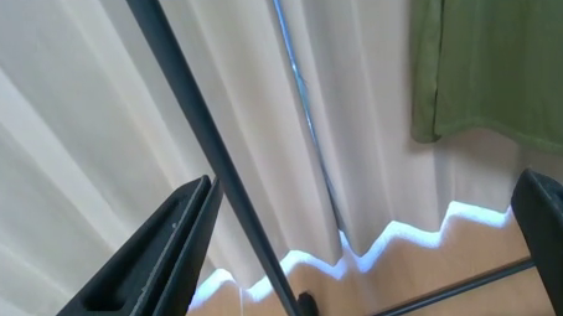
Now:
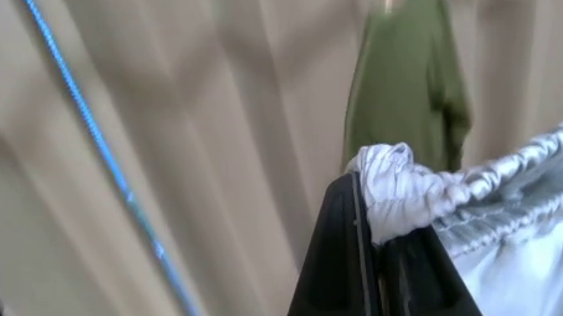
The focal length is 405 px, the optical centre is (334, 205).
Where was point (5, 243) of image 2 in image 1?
out of view
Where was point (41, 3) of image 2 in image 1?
out of view
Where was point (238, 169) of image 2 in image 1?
out of view
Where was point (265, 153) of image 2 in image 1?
out of view
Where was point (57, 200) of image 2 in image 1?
out of view
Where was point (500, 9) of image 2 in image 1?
out of view
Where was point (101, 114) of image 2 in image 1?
out of view
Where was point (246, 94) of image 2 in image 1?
out of view
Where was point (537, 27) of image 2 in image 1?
out of view
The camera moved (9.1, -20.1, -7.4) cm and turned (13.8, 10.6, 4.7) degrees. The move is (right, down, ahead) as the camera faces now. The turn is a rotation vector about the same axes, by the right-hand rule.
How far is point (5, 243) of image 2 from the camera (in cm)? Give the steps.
Same point in image 1: out of view, so can't triangulate
Depth by eye ≈ 53.3 cm
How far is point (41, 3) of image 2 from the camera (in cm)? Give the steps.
Same point in image 1: out of view, so can't triangulate
Depth by eye ≈ 41.7 cm
